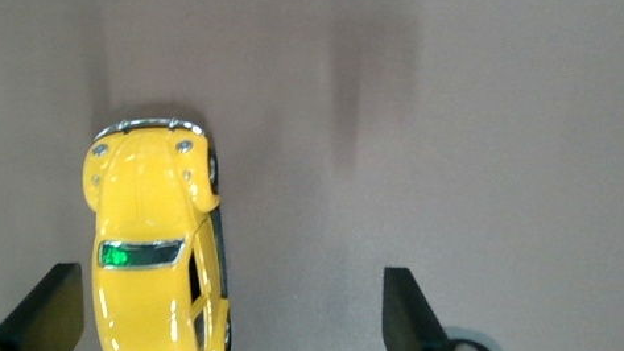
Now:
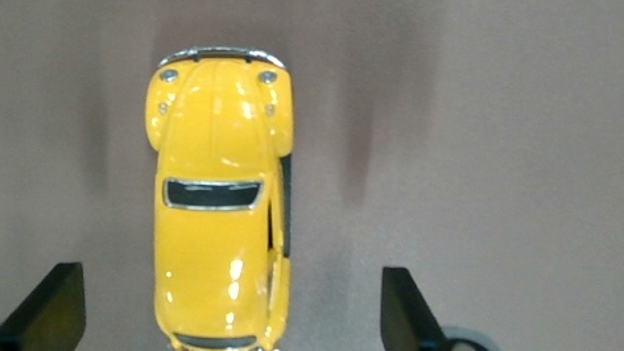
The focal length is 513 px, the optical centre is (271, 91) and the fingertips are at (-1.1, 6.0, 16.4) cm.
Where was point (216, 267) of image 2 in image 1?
[148, 317]
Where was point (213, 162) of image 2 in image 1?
[140, 225]
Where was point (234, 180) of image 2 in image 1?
[158, 239]
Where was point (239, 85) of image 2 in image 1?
[159, 156]
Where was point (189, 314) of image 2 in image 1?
out of view
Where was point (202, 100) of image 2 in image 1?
[128, 172]
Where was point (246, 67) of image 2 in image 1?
[167, 137]
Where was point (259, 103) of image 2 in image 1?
[177, 170]
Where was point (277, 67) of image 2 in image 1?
[195, 135]
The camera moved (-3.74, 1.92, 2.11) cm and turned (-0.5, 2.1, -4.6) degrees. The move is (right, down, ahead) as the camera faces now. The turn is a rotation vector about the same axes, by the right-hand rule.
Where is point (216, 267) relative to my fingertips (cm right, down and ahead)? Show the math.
In image 1: (148, 317)
Lens distortion: small
With the camera's turn undone = (148, 317) rotated by (0.5, -2.1, 4.6) degrees = (111, 303)
Shift in x = 111 − 216 = -105 px
Pixels from centre = 111 − 271 = -160 px
Depth = (focal length × move right − pixels from centre × move ahead) / shift = (513 × (-3.74) − (-160) × 2.11) / (-105) = (-1918.62 − (-337.6)) / (-105) = -1581.02 / (-105) = 15.1 cm
Right of the camera = (x − centre x) × depth / focal length = (216 − 271) × 15.1 / 513 = -1.6 cm
Down from the camera = (y − centre y) × depth / focal length = (267 − 91) × 15.1 / 513 = 5.2 cm
Offset = (right, down, depth) − fingertips = (-1.6, 5.2, 15.1) − (-1.1, 6.0, 16.4) = (-0.5, -0.8, -1.3) cm
Between the fingers? yes
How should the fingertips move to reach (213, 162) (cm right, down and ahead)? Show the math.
In image 1: (140, 225)
Lens distortion: small
With the camera's turn undone = (140, 225) rotated by (0.5, -2.1, 4.6) degrees = (110, 210)
Shift in x = 110 − 213 = -103 px
Pixels from centre = 110 − 271 = -161 px
Depth = (focal length × move right − pixels from centre × move ahead) / shift = (513 × (-3.74) − (-161) × 2.11) / (-103) = (-1918.62 − (-339.71)) / (-103) = -1578.91 / (-103) = 15.3 cm
Right of the camera = (x − centre x) × depth / focal length = (213 − 271) × 15.3 / 513 = -1.7 cm
Down from the camera = (y − centre y) × depth / focal length = (162 − 91) × 15.3 / 513 = 2.1 cm
Offset = (right, down, depth) − fingertips = (-1.7, 2.1, 15.3) − (-1.1, 6.0, 16.4) = (-0.6, -3.9, -1.1) cm
Between the fingers? no
